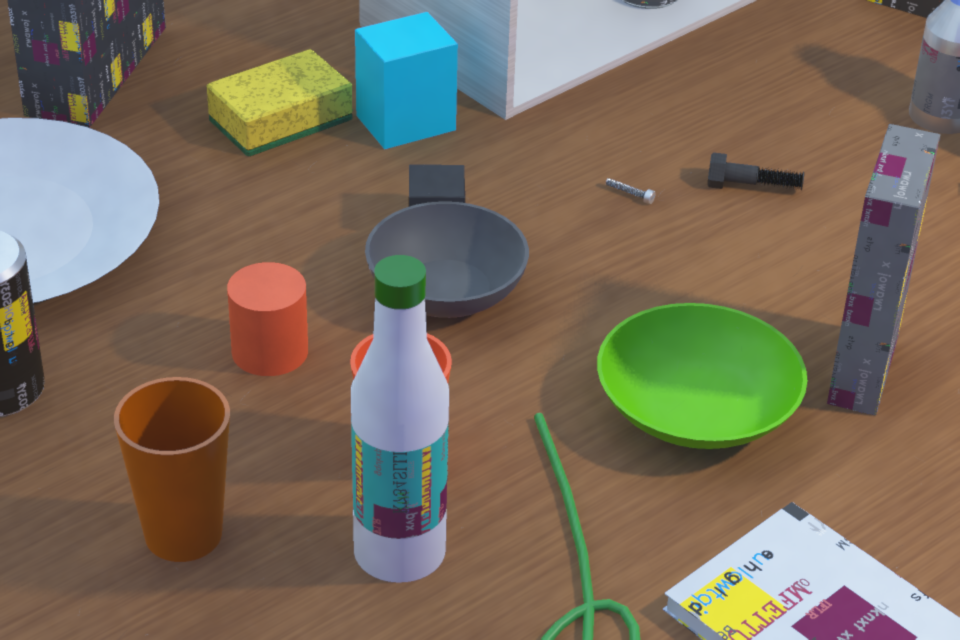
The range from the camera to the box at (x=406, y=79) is five feet.
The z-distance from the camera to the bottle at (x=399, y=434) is four feet.
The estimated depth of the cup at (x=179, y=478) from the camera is four feet.
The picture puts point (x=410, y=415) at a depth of four feet.
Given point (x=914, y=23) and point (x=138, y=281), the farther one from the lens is point (x=914, y=23).
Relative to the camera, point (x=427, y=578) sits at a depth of four feet.
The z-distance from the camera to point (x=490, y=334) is five feet.
